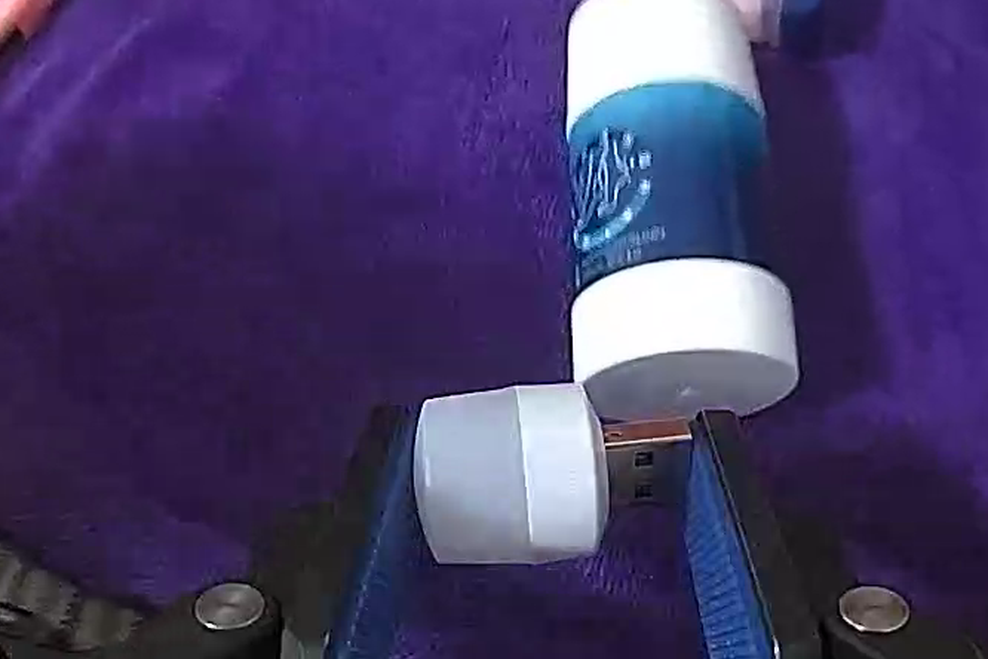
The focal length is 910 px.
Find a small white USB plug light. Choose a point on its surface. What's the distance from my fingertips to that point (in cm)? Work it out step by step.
Where the fingertips would meet: pixel (560, 451), depth ≈ 12.9 cm
Small white USB plug light: pixel (521, 474), depth ≈ 10.6 cm
Forward = object depth − fingertip depth = 10.6 − 12.9 = -2.3 cm
Right of the fingertips ≈ -0.5 cm
Down from the fingertips ≈ -0.4 cm
Distance = √(forward² + right² + down²) = √((-2.3)² + (-0.5)² + (-0.4)²) = 2.4 cm
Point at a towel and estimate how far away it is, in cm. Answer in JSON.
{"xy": [269, 144], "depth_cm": 19.7}
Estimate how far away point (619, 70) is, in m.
0.16
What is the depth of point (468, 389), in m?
0.16
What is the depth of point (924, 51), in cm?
19.5
